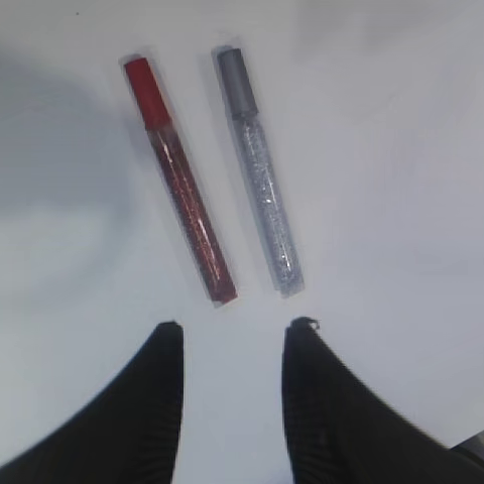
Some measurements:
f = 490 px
To widen the gap between the silver-blue glue tube @ x=279, y=247 and the red glitter glue tube @ x=162, y=135 by nudging only the red glitter glue tube @ x=162, y=135, which side of the red glitter glue tube @ x=162, y=135 do you touch, left or right, in the camera's view?
right

Suppose the right side of the image were blacked out. Would the red glitter glue tube @ x=162, y=135 be hidden?
no

